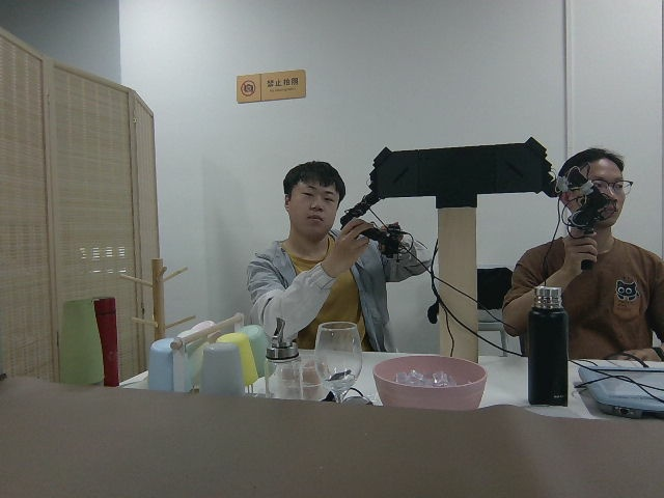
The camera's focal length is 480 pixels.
I'm trying to figure out how much farther back the point at (232,216) is than the point at (216,414). Any idea (m)?
2.11 meters.

I'm trying to figure out how much farther back the point at (562,71) is than the point at (338,479). Any idea (m)?
1.89 meters.

How far are the point at (437,26) and the point at (562,71) from each other (m)?
0.66 meters.

Give me the range from the camera to the point at (603,461). Give it in m.
0.49 meters.

What's the camera depth reading for the point at (387,158) (m)?
1.25 meters.

